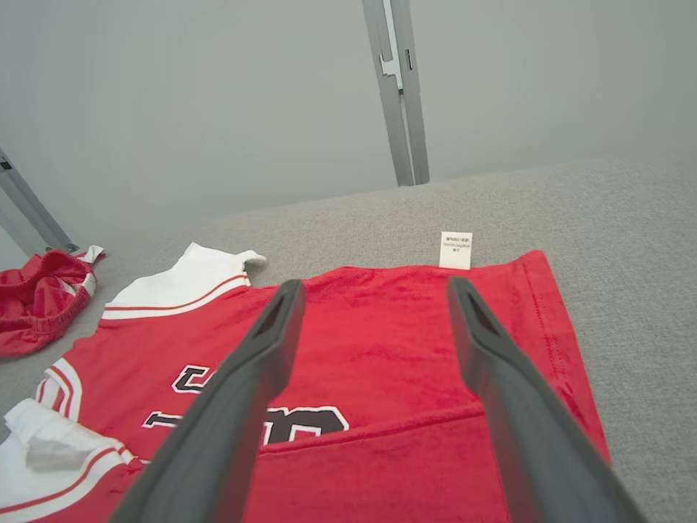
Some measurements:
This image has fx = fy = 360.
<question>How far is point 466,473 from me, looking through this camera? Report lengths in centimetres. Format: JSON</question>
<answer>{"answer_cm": 18.1}</answer>
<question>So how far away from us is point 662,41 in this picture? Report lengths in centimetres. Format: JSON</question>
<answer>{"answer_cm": 56.5}</answer>
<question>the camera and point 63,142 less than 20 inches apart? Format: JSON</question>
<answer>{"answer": false}</answer>
